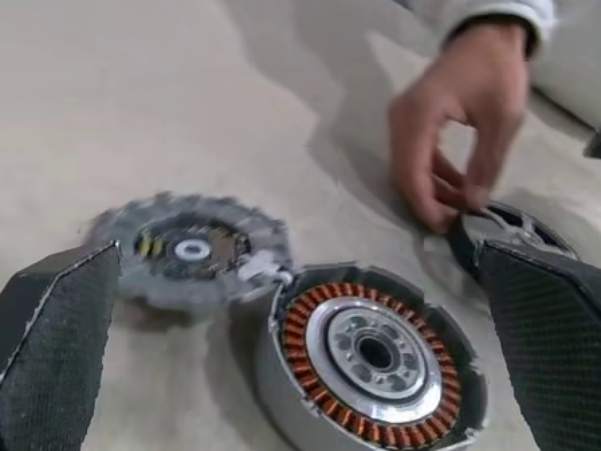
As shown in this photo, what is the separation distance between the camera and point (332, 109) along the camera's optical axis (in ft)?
1.237

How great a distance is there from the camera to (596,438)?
0.072 m

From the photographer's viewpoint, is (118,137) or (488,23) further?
(488,23)

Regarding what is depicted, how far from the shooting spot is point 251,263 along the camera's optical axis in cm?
19.4

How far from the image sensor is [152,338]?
17.7 centimetres

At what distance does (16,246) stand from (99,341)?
11.9 cm

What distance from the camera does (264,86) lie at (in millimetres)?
365

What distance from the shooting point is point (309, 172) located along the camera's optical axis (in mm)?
302

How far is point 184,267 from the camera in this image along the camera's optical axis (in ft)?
0.625

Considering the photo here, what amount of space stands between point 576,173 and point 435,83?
0.227 metres

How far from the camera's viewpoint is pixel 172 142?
0.273 meters

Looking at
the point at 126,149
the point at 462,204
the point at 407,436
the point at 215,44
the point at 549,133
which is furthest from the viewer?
the point at 549,133

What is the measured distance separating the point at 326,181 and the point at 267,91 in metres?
0.096

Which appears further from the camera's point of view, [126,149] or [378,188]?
[378,188]

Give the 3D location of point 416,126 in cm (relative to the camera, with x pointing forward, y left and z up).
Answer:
(29.1, -6.3, 5.4)

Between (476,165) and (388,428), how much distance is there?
0.578 feet

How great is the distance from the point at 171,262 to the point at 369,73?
1.068ft

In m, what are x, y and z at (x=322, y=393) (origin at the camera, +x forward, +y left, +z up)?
(0.167, -0.007, -0.054)

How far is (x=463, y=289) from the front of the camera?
274 mm

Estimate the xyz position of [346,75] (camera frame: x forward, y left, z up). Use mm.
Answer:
(436, -38, 125)

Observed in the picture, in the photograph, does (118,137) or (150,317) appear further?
(118,137)

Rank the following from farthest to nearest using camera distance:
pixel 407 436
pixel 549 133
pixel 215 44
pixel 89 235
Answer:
pixel 549 133
pixel 215 44
pixel 89 235
pixel 407 436

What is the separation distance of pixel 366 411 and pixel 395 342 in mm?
33
